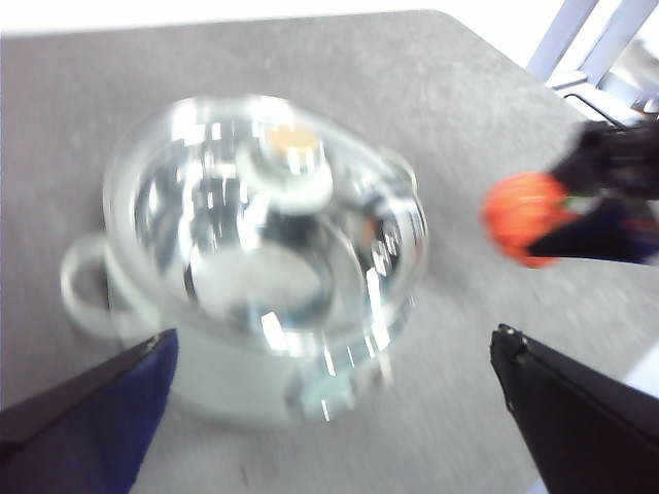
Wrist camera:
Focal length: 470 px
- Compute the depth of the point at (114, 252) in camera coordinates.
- 304 millimetres
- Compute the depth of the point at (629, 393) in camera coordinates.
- 91 millimetres
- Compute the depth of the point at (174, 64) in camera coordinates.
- 690 millimetres
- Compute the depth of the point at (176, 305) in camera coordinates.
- 288 millimetres
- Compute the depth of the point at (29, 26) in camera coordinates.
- 644 millimetres
